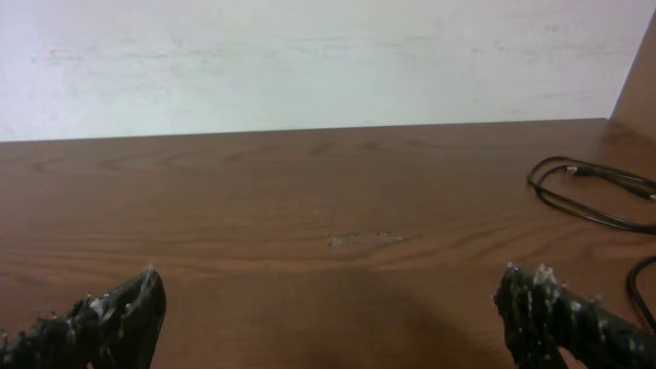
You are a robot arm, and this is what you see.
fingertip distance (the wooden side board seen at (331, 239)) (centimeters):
26.9
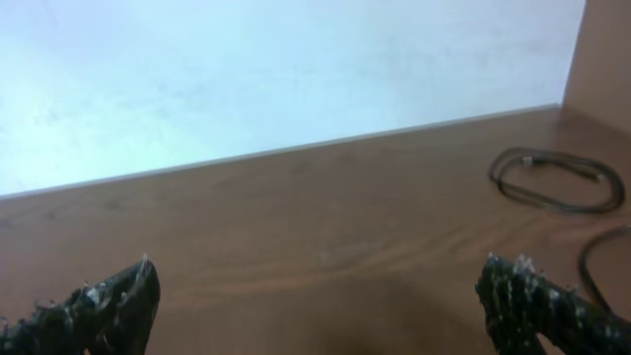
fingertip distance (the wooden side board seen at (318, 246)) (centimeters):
31.4
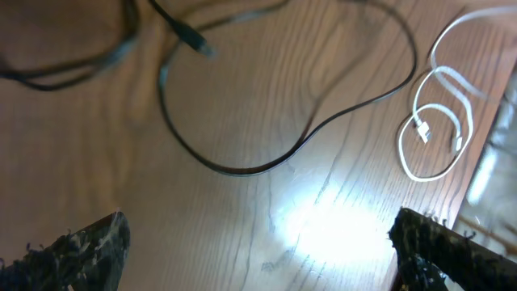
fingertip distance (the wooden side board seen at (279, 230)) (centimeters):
24.0
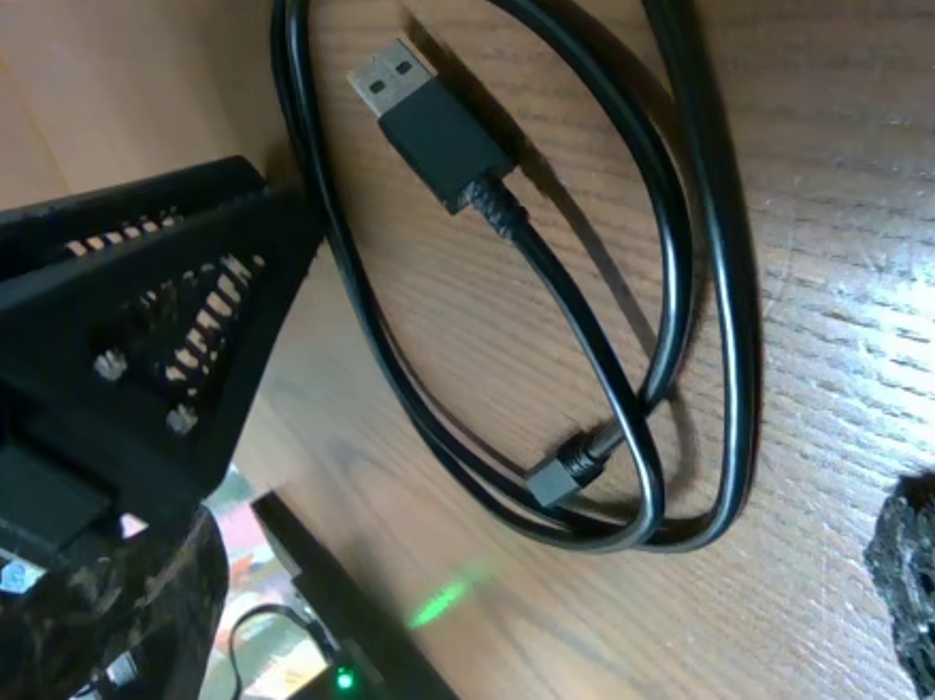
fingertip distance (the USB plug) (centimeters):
7.0
